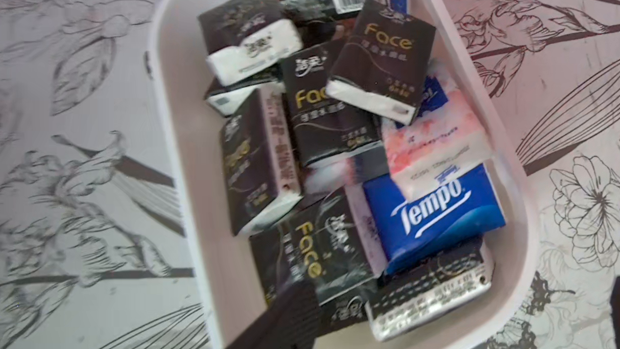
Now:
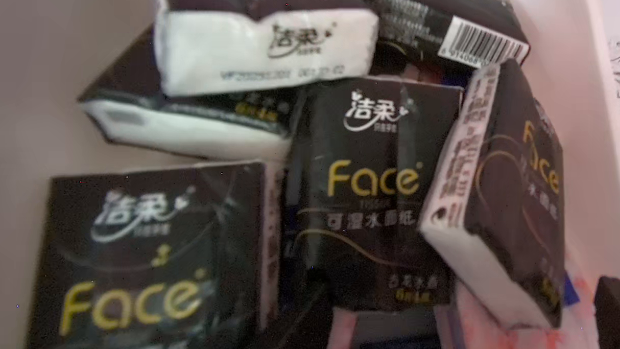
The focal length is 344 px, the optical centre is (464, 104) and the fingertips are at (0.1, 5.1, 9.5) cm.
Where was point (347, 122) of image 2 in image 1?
[297, 73]
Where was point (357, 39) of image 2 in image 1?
[285, 33]
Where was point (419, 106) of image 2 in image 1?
[329, 51]
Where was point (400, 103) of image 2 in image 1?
[321, 55]
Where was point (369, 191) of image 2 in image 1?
[316, 99]
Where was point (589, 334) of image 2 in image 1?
[452, 114]
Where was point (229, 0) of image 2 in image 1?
[229, 42]
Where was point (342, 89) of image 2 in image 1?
[292, 59]
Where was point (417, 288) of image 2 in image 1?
[356, 136]
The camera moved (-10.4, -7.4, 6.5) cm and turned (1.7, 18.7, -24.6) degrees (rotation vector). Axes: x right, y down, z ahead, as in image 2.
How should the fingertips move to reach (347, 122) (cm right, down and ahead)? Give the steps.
In image 1: (297, 73)
Lens distortion: small
Corrected for the turn = (297, 73) rotated by (-1.7, -18.7, 24.6) degrees = (167, -33)
Disparity in x = 167 - 347 = -180 px
Pixels from centre = 167 - 464 = -297 px
Depth = (focal length * move right - pixels from centre * move ahead) / disparity = (344 * (-10.4) - (-297) * 6.5) / (-180) = (-3577.6 - (-1930.5)) / (-180) = -1647.1 / (-180) = 9.2 cm
Right of the camera = (x - centre x) * depth / focal length = (347 - 464) * 9.2 / 344 = -3.1 cm
Down from the camera = (y - centre y) * depth / focal length = (122 - 104) * 9.2 / 344 = 0.5 cm
Offset = (right, down, depth) - fingertips = (-3.1, 0.5, 9.2) - (0.1, 5.1, 9.5) = (-3.2, -4.6, -0.3) cm
Would closing now pinch that exact spot? no
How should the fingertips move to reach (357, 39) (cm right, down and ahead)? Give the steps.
In image 1: (285, 33)
Lens distortion: small
Corrected for the turn = (285, 33) rotated by (-1.7, -18.7, 24.6) degrees = (175, -84)
Disparity in x = 175 - 357 = -182 px
Pixels from centre = 175 - 464 = -289 px
Depth = (focal length * move right - pixels from centre * move ahead) / disparity = (344 * (-10.4) - (-289) * 6.5) / (-182) = (-3577.6 - (-1878.5)) / (-182) = -1699.1 / (-182) = 9.3 cm
Right of the camera ~ -2.9 cm
Down from the camera ~ -1.6 cm
Offset = (right, down, depth) - fingertips = (-2.9, -1.6, 9.3) - (0.1, 5.1, 9.5) = (-3.0, -6.7, -0.2) cm
Would closing now pinch that exact spot? no
